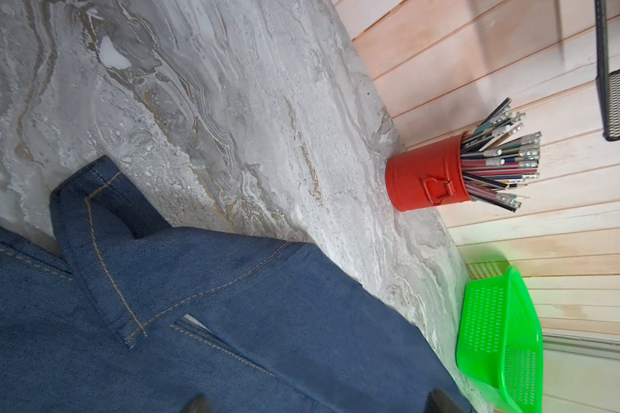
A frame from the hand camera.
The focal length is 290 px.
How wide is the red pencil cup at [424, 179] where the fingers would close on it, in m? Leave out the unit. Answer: 0.111
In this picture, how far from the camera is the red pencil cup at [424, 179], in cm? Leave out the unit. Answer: 41.2
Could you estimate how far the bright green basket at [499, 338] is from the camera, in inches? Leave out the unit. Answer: 21.7
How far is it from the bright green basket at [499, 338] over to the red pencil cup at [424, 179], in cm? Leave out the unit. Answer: 35.0
